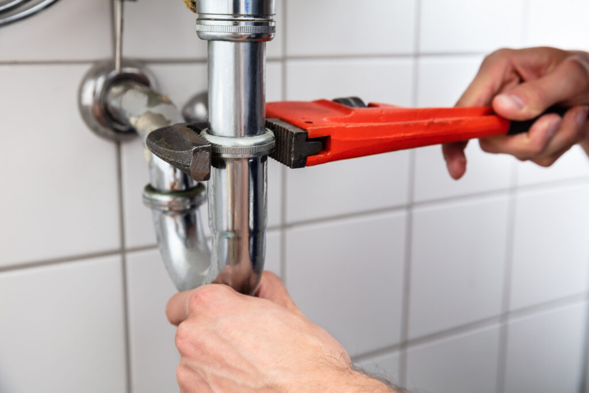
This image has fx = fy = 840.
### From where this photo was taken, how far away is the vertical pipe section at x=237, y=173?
approx. 45.7 centimetres

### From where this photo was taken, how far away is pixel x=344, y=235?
approx. 73.8 centimetres

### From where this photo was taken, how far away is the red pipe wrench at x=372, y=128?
approx. 48.7 centimetres

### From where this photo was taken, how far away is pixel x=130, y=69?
approx. 58.7 centimetres

